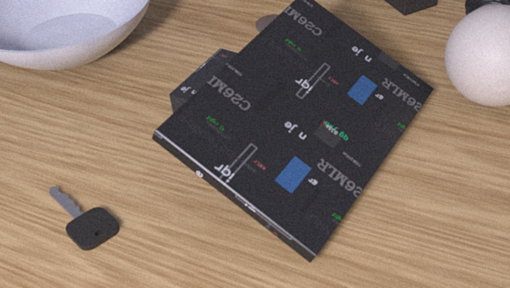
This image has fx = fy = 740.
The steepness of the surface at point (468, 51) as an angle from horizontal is 60 deg.
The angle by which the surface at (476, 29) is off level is 38 deg.
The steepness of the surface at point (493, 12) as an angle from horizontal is 10 deg.
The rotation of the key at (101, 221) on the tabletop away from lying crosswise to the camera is 49 deg.
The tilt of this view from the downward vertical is 50 deg.
